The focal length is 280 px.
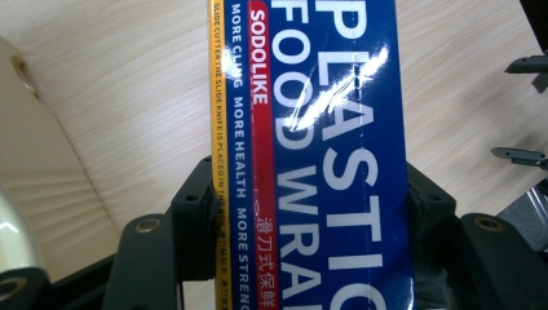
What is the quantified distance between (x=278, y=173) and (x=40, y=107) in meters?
0.255

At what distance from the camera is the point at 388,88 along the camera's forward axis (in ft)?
0.270

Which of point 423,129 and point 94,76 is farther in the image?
point 423,129

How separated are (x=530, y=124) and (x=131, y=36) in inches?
19.67

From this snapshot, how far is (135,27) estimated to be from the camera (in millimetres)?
272

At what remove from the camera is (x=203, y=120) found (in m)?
0.286

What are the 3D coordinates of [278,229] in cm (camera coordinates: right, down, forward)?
(0.1, 2.1, 7.8)

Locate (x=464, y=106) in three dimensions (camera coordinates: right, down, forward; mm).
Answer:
(241, -62, 353)

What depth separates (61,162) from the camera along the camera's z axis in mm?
221

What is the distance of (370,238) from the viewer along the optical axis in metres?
0.079

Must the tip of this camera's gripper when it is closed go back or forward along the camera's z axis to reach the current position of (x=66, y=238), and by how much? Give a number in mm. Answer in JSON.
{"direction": "forward", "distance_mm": 62}

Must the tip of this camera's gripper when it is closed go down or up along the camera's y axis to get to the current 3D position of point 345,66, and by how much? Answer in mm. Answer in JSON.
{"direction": "up", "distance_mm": 34}

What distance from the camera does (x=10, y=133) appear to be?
0.174 metres

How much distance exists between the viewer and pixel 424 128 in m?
0.341

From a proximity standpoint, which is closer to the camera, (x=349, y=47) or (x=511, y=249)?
(x=511, y=249)

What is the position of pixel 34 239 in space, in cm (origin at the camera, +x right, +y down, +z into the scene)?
(-11.8, 4.1, 13.7)

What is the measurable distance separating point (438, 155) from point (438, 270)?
31.1cm

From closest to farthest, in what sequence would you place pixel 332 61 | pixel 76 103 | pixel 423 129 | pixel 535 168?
pixel 332 61
pixel 76 103
pixel 423 129
pixel 535 168

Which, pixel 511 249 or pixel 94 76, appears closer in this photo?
pixel 511 249

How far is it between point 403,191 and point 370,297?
31 mm

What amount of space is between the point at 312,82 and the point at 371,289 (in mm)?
61

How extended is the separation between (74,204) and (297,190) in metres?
0.204

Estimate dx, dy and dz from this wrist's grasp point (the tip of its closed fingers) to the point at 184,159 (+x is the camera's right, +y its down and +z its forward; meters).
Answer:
(-0.100, -0.003, 0.169)

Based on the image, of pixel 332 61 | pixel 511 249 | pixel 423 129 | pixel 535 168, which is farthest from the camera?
pixel 535 168

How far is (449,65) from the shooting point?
34.8cm

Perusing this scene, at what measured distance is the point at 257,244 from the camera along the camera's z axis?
0.078 metres

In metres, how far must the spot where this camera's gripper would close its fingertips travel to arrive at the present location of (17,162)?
0.170
